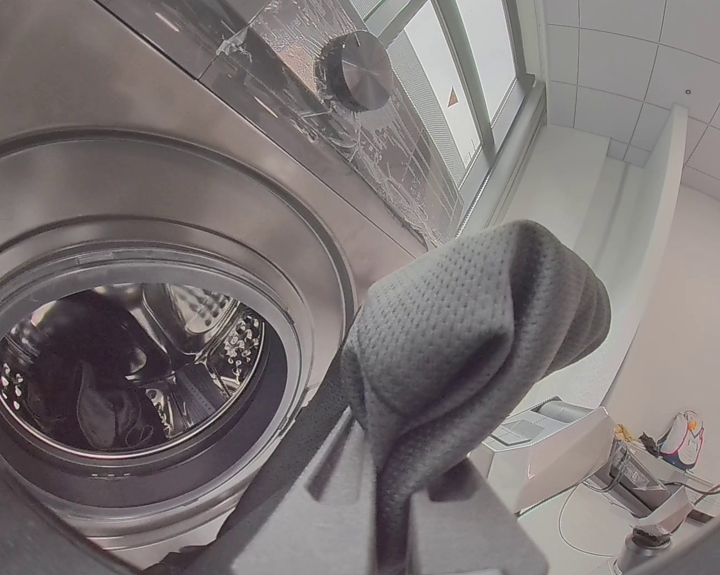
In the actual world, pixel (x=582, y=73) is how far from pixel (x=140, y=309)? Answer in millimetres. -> 2999 mm
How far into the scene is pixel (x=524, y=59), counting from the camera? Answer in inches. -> 68.8 in
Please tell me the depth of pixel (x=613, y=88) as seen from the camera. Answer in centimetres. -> 142.8 cm
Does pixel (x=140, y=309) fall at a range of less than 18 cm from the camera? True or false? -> false
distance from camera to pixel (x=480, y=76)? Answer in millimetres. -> 1541 mm
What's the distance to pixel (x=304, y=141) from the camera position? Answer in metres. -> 0.178 m
